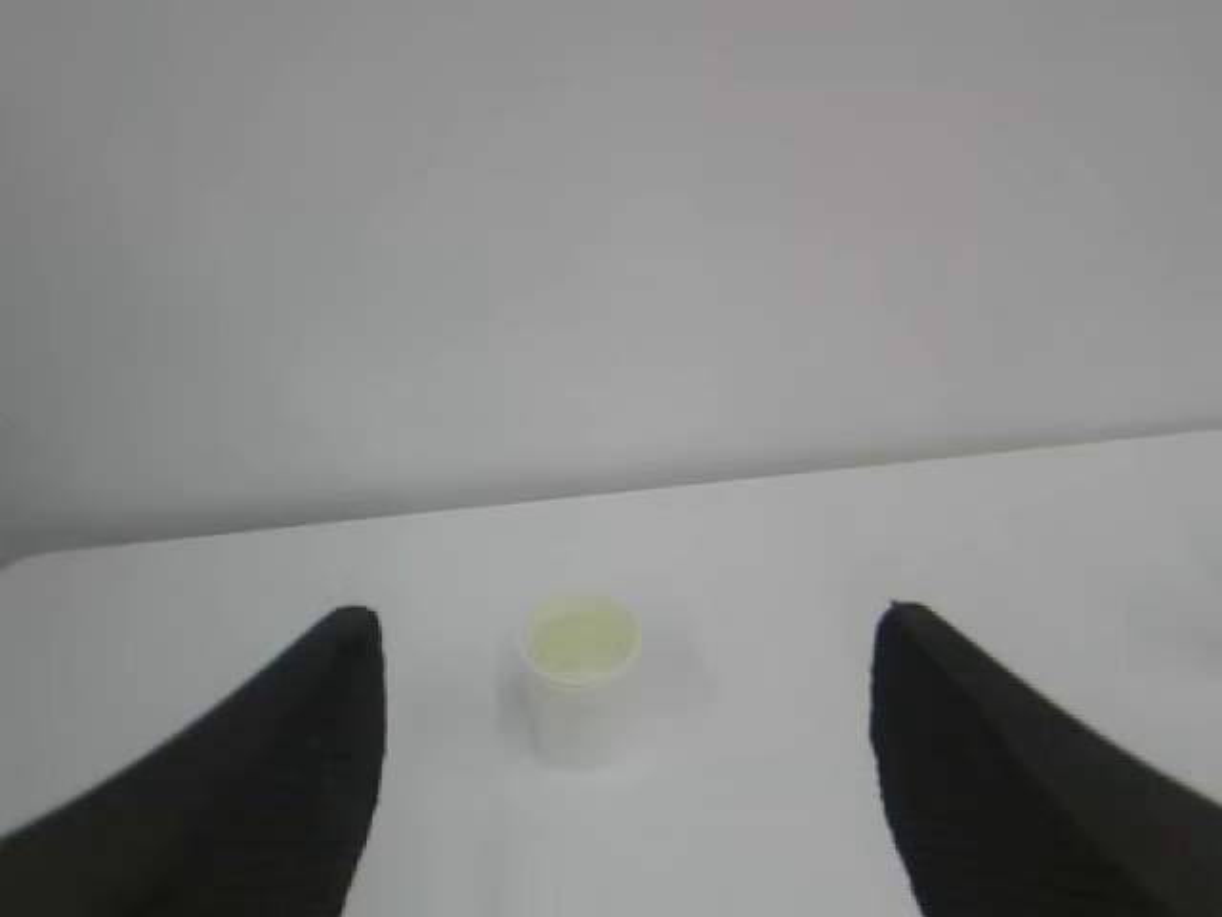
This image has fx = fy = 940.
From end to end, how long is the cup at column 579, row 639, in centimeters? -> 10.0 centimeters
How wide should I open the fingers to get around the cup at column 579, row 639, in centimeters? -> 5.5 centimeters
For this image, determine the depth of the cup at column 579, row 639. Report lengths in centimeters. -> 54.5 centimeters
